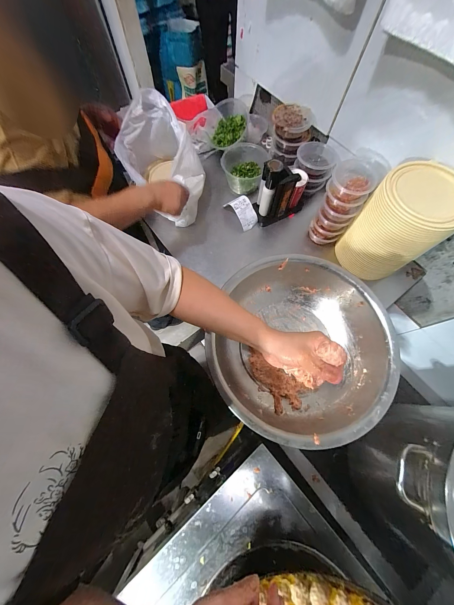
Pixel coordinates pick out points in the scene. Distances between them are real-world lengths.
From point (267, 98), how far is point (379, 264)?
1.995 ft

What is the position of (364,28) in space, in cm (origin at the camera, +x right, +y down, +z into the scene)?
(26.2, -52.2, 44.1)

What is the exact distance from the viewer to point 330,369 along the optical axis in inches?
11.87

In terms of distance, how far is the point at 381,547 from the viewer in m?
0.671

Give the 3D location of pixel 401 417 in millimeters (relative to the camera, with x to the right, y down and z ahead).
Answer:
(519, 343, 688)

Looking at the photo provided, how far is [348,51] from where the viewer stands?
0.491 m

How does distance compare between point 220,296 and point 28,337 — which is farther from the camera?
point 220,296

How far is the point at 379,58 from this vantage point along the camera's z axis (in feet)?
1.460

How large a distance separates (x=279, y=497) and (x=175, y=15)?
2233 mm

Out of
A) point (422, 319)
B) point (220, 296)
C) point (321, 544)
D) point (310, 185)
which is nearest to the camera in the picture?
point (220, 296)

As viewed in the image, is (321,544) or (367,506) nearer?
(321,544)

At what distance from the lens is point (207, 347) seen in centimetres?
44.7

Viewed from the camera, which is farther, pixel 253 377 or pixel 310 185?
pixel 310 185

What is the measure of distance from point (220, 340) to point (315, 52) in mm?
711

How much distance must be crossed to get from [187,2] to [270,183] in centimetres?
150.6

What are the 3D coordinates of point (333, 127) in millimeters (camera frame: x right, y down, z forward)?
(279, -460, 607)

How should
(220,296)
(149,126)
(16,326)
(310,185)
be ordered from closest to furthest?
(16,326)
(220,296)
(149,126)
(310,185)

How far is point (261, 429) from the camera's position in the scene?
0.407 metres

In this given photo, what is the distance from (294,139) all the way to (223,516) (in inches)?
37.93

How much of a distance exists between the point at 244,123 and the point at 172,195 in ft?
1.289

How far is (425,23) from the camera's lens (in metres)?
0.367

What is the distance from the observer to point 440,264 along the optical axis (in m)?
0.601

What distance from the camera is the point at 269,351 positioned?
339 mm
